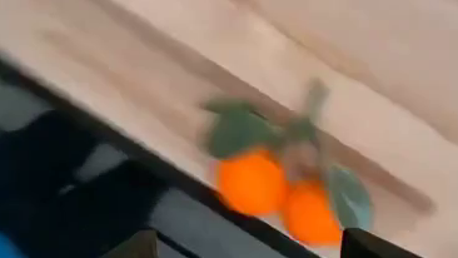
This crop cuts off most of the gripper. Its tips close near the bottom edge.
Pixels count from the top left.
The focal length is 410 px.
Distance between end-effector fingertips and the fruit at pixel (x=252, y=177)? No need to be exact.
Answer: 5 in
